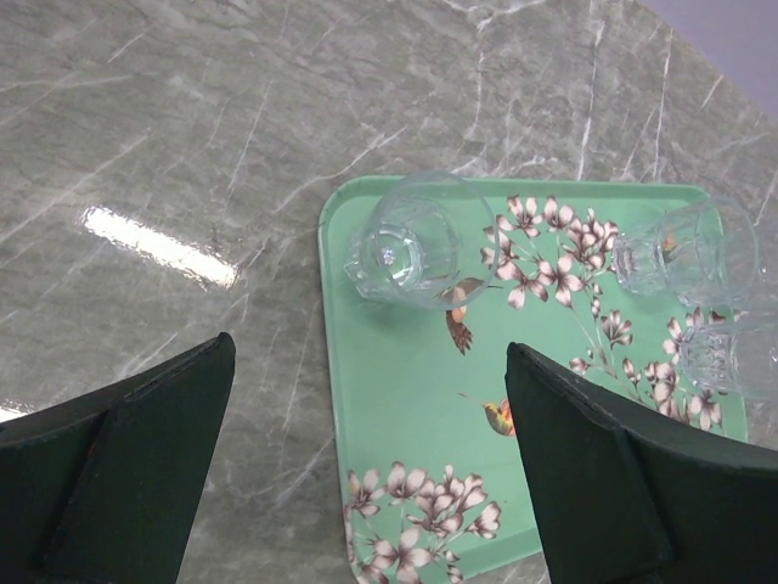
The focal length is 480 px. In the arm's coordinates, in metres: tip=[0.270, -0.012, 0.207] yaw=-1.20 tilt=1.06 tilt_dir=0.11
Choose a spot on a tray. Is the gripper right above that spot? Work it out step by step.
Tray: pixel (389, 402)
Spot straight below the gripper: (260, 351)
Error right in the image: about 0.096 m
Error up in the image: about -0.037 m
Image right, in the arm's axes = (cos(yaw), sin(yaw)) = (cos(-1.20), sin(-1.20)) = (0.362, -0.932)
Image up, in the arm's axes = (-sin(yaw), cos(yaw)) = (0.932, 0.362)
Move = error right * image right + error up * image up = 0.096 * (0.362, -0.932) + (-0.037) * (0.932, 0.362) = (0.000, -0.103) m
Target = tip + move = (0.270, -0.012) + (0.000, -0.103) = (0.270, -0.115) m
Length of the move = sqrt(0.000^2 + (-0.103)^2) = 0.103 m
Lined up (within 0.02 m)? 0.103 >= 0.02, so no
